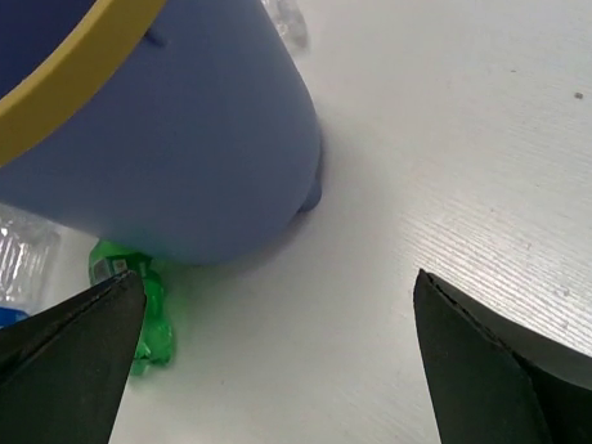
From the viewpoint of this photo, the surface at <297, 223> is 18 in away.
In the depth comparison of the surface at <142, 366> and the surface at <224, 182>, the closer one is the surface at <224, 182>.
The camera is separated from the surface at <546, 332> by 13 in.
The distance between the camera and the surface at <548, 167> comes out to 15 in.
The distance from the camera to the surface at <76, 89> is 8 in.
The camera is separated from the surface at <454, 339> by 4 in.
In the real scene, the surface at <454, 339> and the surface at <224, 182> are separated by 9 in, point to point.
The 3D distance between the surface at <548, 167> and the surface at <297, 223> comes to 8 in.
